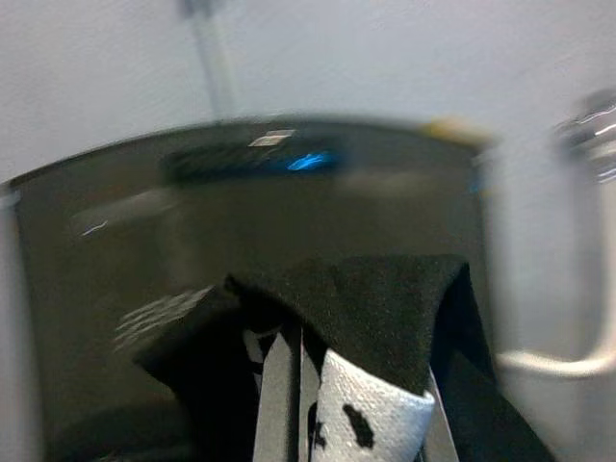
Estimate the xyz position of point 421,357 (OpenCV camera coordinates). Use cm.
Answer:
(1.8, 2.1, 6.4)

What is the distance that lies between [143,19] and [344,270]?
0.515m

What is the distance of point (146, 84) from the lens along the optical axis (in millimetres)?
480

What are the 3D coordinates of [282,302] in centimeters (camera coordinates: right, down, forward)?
(-0.6, 1.5, 8.3)

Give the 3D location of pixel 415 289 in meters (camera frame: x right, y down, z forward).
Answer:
(0.022, 0.012, 0.082)

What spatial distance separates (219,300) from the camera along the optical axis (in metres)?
0.109

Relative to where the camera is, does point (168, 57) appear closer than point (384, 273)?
No

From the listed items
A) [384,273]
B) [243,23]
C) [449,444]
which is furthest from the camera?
[243,23]

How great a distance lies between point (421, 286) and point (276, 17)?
482mm

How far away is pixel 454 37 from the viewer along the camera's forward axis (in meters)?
0.482

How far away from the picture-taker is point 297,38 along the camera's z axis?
47.7cm

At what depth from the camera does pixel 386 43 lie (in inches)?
18.96

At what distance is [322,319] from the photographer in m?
0.074

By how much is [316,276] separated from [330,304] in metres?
0.013

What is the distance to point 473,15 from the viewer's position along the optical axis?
1.580ft

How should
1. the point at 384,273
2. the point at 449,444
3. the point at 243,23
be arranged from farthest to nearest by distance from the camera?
1. the point at 243,23
2. the point at 384,273
3. the point at 449,444

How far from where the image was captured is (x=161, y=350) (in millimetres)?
115

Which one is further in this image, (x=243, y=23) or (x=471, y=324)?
(x=243, y=23)

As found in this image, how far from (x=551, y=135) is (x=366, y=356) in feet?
1.729

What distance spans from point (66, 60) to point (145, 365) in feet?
1.672

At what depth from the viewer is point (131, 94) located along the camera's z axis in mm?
481

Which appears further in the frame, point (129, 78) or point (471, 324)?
point (129, 78)

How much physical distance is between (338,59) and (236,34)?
0.128 m
